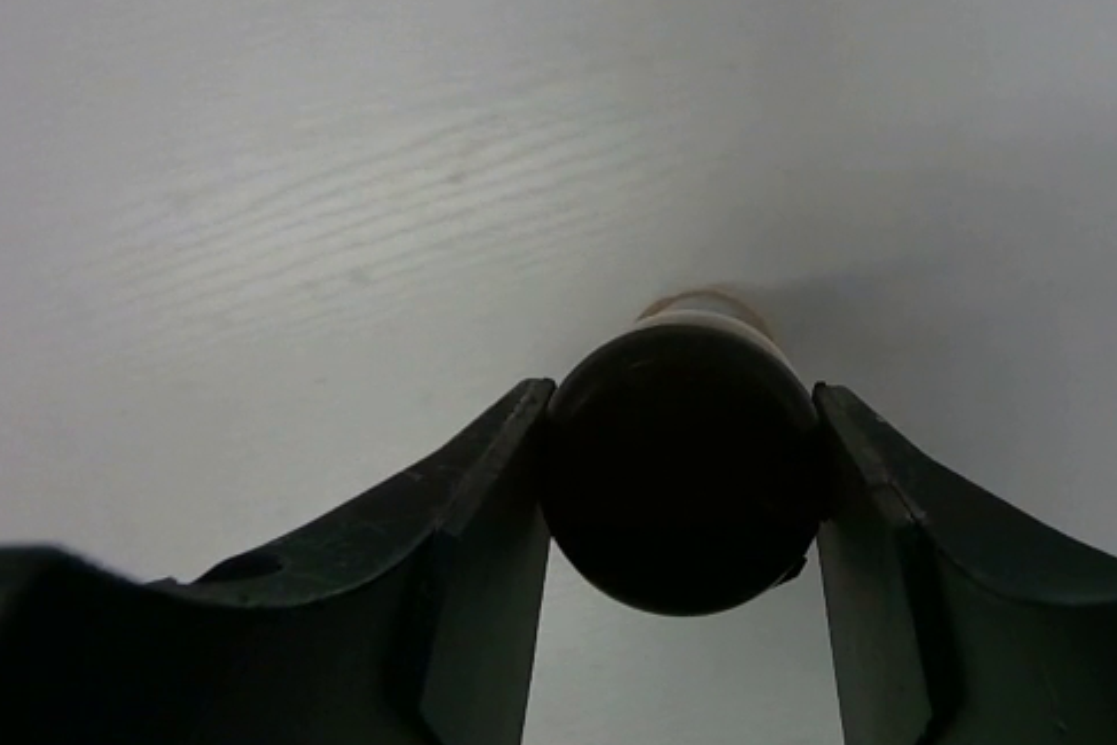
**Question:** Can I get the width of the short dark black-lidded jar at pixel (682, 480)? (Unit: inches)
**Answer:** 1.5 in

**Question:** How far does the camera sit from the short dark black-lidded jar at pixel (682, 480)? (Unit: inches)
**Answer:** 4.7 in

